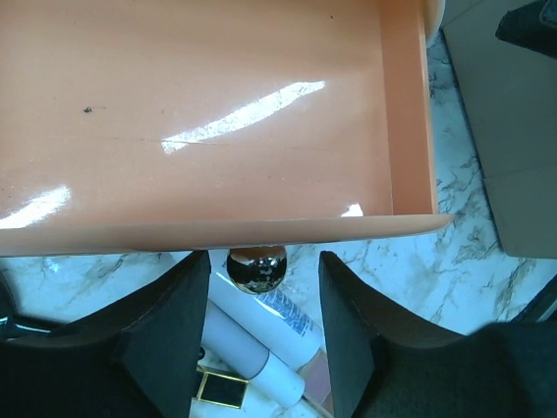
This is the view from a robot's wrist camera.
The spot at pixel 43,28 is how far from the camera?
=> About 14 centimetres.
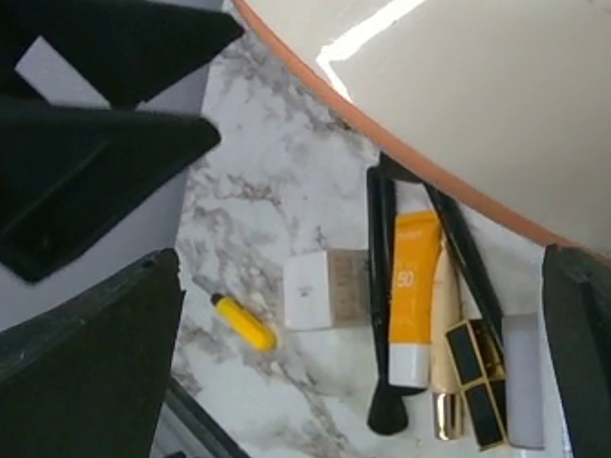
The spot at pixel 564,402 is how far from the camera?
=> About 13 centimetres.
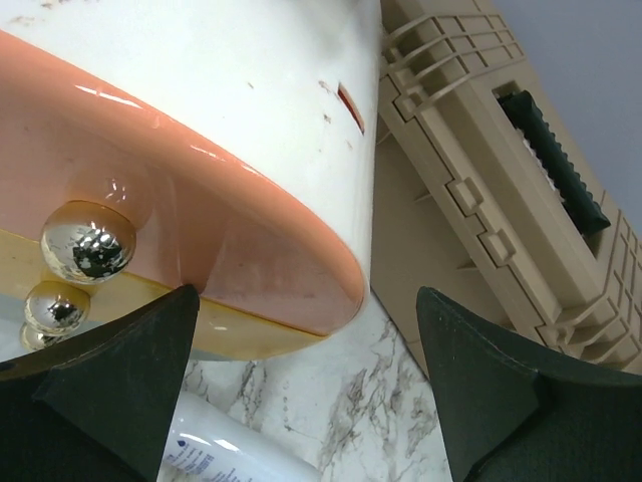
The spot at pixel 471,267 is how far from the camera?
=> About 36 centimetres.
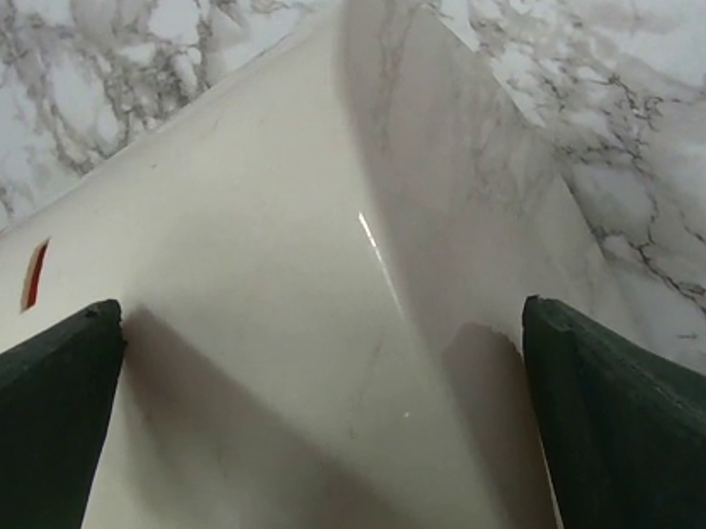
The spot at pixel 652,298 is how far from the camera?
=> About 32 centimetres.
